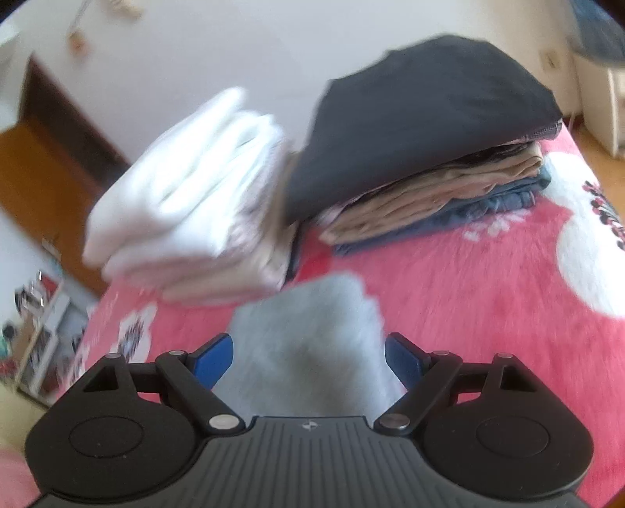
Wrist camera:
depth of the spot at pixel (202, 273)
a) 0.882 m
b) 0.337 m
c) 1.427 m
d) 0.545 m
b
depth of the spot at pixel (162, 169)
a) 0.244 m
b) 0.488 m
c) 0.122 m
a
depth of the spot at pixel (290, 455)
a) 0.047 m
b) 0.030 m
a
depth of the spot at pixel (99, 161)
a) 0.854 m
b) 1.619 m
b
depth of the spot at pixel (233, 378)
a) 1.460 m
b) 0.803 m
c) 0.243 m
d) 0.442 m
c
depth of the spot at pixel (496, 119)
a) 0.303 m
b) 0.032 m
c) 0.068 m
d) 0.144 m
d
The spot at pixel (552, 206) is how far from the camera?
a) 0.185 m
b) 0.337 m
c) 1.124 m
d) 0.616 m
a
